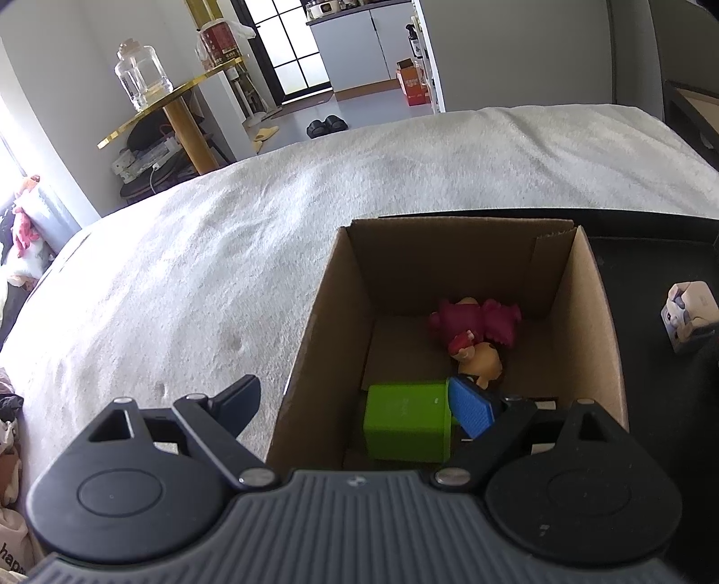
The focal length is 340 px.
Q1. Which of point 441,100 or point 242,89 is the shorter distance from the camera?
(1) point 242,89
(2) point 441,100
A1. 2

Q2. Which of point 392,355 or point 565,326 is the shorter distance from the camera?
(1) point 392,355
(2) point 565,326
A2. 2

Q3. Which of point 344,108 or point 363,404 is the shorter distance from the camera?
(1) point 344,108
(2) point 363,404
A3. 2

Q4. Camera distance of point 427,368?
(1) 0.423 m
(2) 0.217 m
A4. 2

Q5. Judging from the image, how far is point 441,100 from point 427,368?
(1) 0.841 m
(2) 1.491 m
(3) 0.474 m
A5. 2

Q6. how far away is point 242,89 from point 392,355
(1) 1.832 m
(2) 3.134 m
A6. 2

